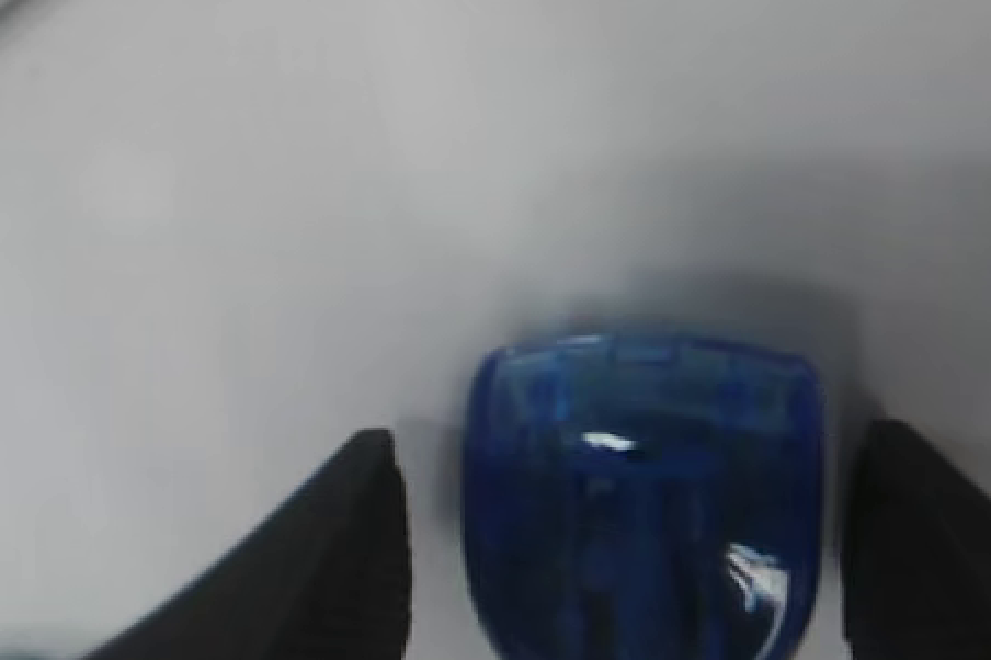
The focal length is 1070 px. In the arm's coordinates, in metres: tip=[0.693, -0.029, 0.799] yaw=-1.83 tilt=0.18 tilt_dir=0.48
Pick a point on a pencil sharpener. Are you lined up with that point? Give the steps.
Pencil sharpener: pixel (645, 538)
Going straight down, the gripper lands at: (620, 455)
Error right in the picture ≈ 0.005 m
Error up in the picture ≈ -0.002 m
Picture right, in the arm's axes = (cos(yaw), sin(yaw)) = (cos(-1.83), sin(-1.83)) = (-0.256, -0.967)
Picture up, in the arm's axes = (-sin(yaw), cos(yaw)) = (0.967, -0.256)
Move = error right × picture right + error up × picture up = 0.005 × (-0.256, -0.967) + (-0.002) × (0.967, -0.256) = (-0.003, -0.004) m
Target = tip + move = (0.693, -0.029) + (-0.003, -0.004) = (0.690, -0.033) m
Distance to move = √((-0.003)² + (-0.004)²) = 0.005 m
Lined up (within 0.02 m)? 0.005 < 0.02, so yes
